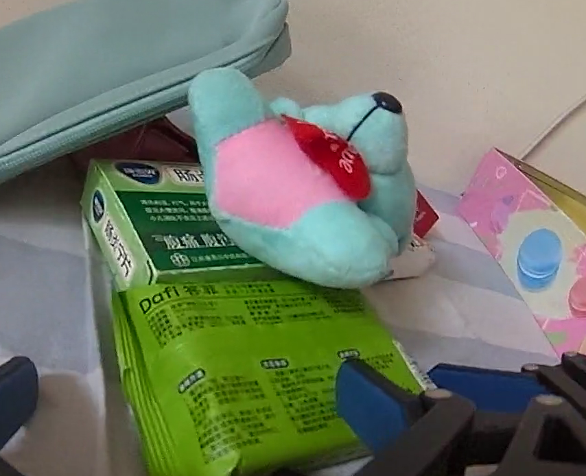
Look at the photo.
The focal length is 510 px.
Along the viewing direction, how far away is the surface at (x=62, y=413)?
5.4 in
From where this photo was taken, how far away is the surface at (x=51, y=70)?
8.1 in
How far away does the surface at (x=226, y=162) sit from the point where this was shot?
6.9 in
What's the depth to the surface at (x=372, y=47)?
16.7 in
